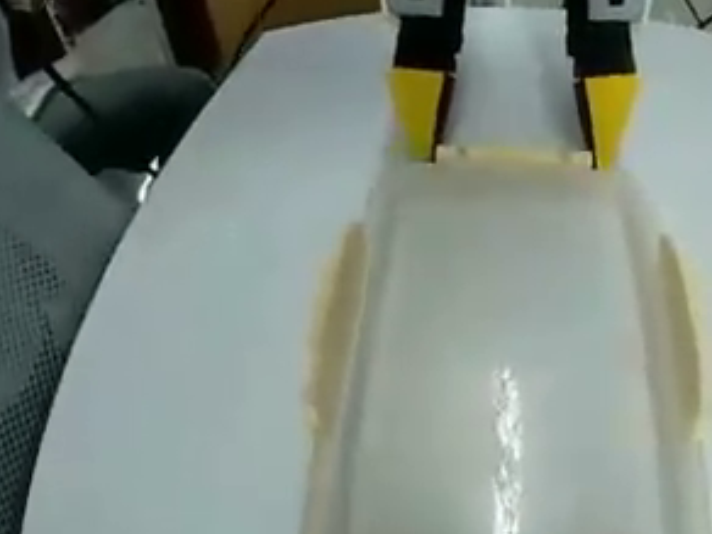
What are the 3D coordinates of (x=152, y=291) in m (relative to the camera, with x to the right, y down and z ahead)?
(-0.090, 0.006, 0.215)

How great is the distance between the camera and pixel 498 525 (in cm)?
12.1

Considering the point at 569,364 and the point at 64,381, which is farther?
the point at 64,381

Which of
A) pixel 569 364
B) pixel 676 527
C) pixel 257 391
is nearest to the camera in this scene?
pixel 676 527

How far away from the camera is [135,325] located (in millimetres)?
205

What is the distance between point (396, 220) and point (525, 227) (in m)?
0.051

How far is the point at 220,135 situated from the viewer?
29.1cm

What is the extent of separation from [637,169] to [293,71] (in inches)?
8.78

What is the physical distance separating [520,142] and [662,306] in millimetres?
107

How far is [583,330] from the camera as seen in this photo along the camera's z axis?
0.155 m

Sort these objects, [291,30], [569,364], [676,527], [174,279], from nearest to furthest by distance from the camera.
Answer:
[676,527] → [569,364] → [174,279] → [291,30]

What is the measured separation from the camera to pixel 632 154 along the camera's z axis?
214 mm

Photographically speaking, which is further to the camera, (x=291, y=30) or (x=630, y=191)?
(x=291, y=30)

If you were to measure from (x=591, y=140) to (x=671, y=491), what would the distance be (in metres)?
0.143

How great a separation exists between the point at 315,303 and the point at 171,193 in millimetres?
126

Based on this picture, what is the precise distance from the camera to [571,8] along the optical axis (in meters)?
0.179

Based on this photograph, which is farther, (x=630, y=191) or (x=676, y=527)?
(x=630, y=191)

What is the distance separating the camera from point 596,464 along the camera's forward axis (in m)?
0.125

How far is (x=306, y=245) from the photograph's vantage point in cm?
20.9

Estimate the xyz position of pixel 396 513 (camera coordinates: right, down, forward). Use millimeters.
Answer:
(9, 67, 130)

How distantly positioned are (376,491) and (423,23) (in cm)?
17.4

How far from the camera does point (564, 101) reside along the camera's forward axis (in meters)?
0.252

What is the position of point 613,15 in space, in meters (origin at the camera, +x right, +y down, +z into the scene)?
(0.089, -0.106, 0.167)
